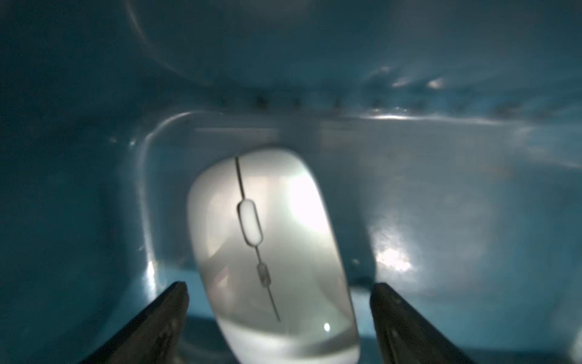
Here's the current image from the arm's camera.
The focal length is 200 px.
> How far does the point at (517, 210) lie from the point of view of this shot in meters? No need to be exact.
~0.08 m.
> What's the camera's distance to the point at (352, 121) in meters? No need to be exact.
~0.08 m.
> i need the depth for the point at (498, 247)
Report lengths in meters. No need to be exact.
~0.09 m.
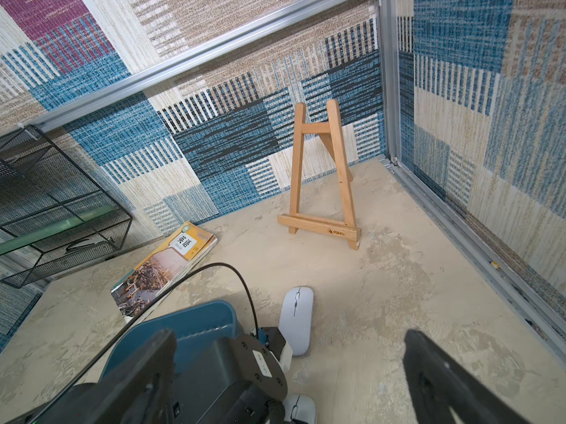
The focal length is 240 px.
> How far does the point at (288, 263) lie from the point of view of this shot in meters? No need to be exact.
~0.53 m.
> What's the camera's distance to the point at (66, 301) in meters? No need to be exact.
~0.72 m.
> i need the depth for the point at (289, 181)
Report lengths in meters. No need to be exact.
~0.75 m.
